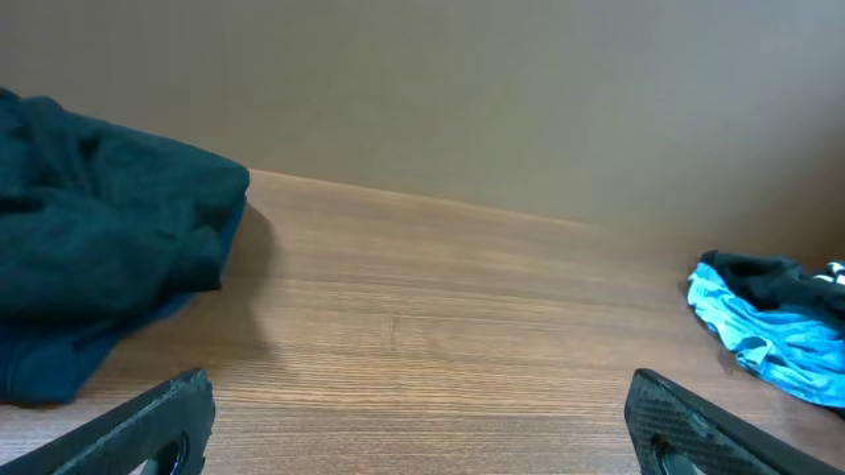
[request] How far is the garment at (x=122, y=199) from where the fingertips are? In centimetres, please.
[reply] Approximately 29.6 centimeters.
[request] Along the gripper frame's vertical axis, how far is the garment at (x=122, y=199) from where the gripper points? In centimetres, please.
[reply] Down 3.4 centimeters.
